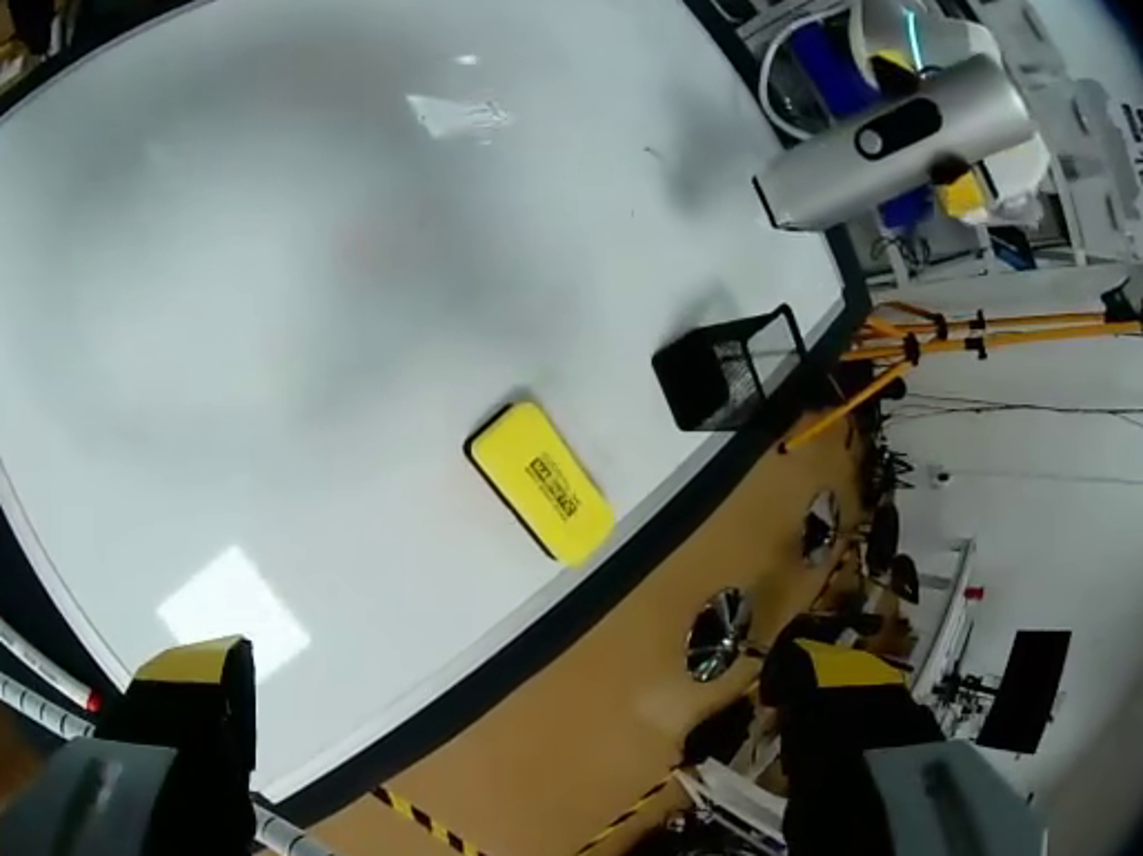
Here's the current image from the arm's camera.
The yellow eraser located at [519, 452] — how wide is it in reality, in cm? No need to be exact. 5 centimetres
